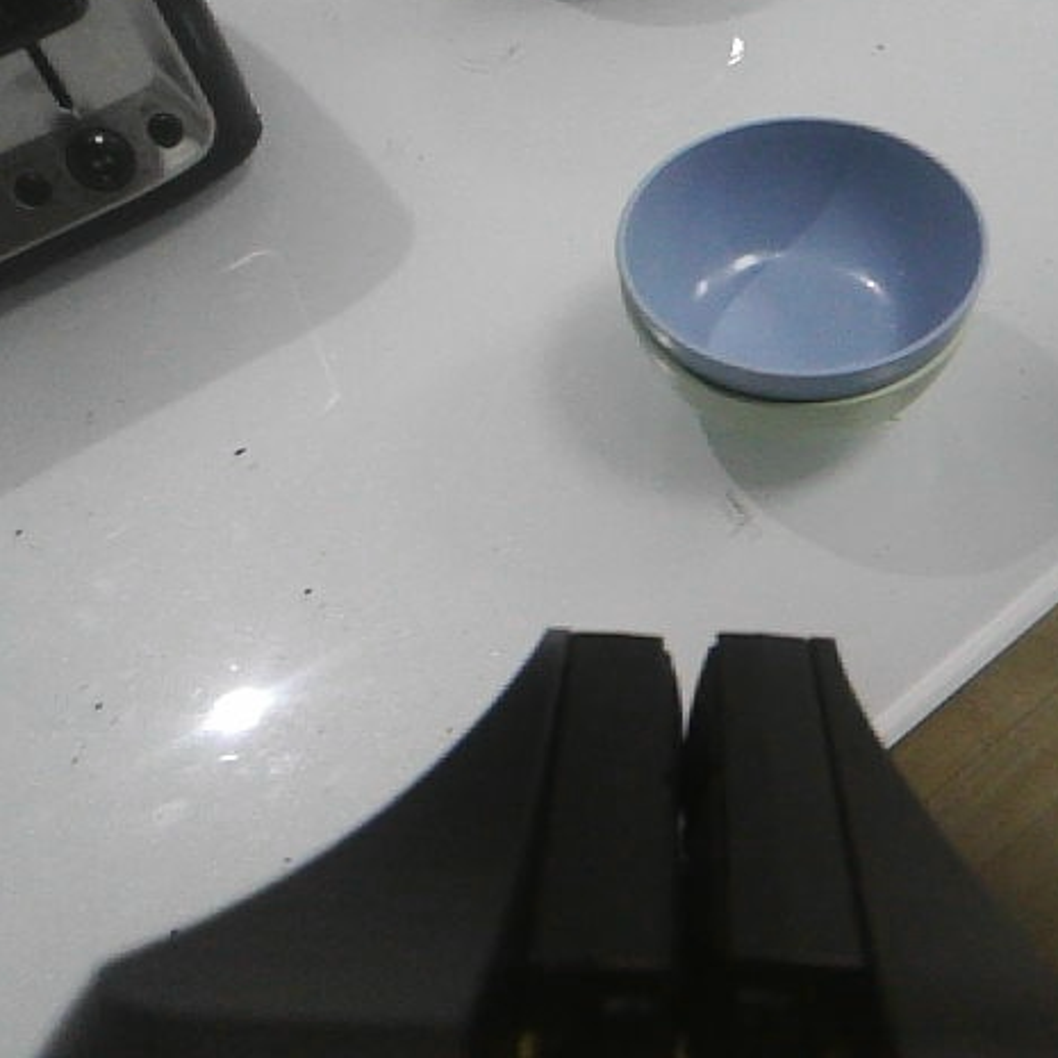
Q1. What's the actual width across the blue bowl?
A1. 5.2 in

